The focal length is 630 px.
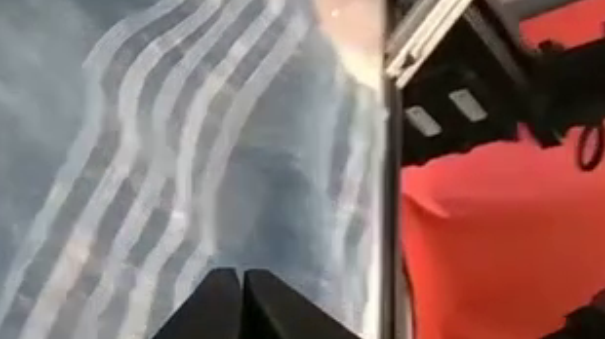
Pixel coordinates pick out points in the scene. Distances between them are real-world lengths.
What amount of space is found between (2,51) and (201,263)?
10.6cm

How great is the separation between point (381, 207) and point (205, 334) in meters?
0.289

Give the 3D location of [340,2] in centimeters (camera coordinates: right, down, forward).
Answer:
(2.1, -10.4, 41.0)

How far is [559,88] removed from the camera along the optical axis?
0.639 m

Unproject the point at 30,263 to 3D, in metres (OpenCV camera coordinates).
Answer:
(-0.082, 0.028, 0.178)

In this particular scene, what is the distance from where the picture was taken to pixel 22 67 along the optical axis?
197mm

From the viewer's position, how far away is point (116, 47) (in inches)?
9.31

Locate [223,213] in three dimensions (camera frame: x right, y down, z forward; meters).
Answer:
(-0.033, 0.018, 0.258)

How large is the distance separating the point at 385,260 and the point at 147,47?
0.174 meters

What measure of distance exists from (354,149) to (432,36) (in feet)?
0.473

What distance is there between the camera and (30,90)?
0.196m

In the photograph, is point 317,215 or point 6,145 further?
point 317,215

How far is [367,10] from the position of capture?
0.438m

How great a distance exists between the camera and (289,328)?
8.1 cm

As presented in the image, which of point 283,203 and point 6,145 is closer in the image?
point 6,145

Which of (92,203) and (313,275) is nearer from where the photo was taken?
(92,203)

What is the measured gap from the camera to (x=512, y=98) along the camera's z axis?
61.3cm

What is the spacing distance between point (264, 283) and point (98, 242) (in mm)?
121

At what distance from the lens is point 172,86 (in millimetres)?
257

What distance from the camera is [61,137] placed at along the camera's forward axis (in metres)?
0.201

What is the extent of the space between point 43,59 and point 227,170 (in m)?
0.093
